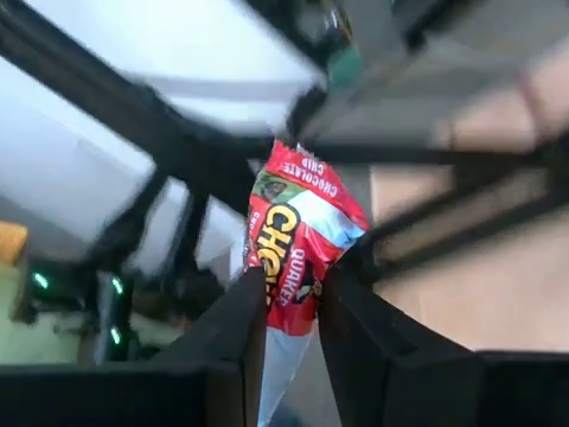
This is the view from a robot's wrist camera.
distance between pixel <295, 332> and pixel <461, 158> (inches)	9.3
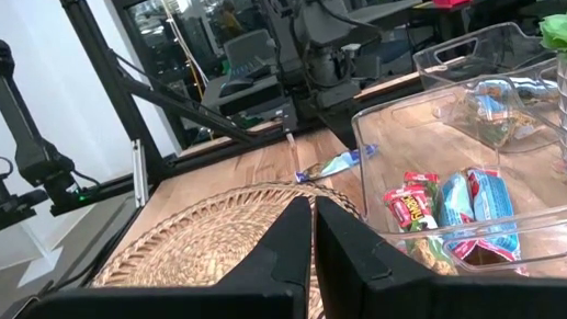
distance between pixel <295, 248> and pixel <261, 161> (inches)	25.1
